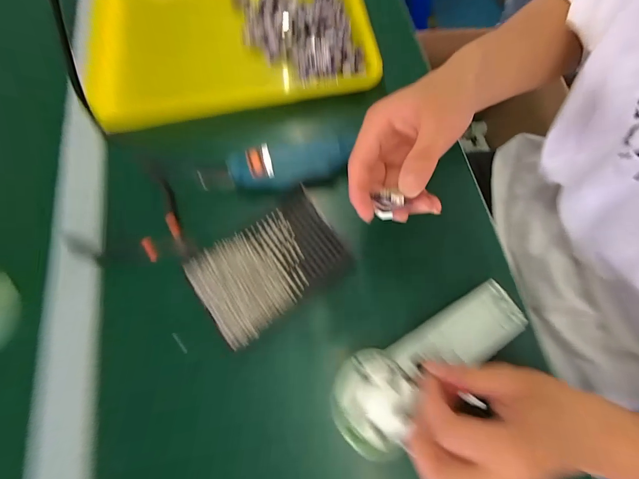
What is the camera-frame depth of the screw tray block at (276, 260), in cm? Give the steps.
Opposite edges: (206, 310), (330, 227)
Real size across the view ≈ 14.2 cm
Size in the image = sqrt((330 - 206)^2 + (310 - 227)^2) = 149 px
Focal length ≈ 320 px
Distance from the camera = focal length * real size / size in the image = 320 * 14.2 / 149 = 30.5 cm
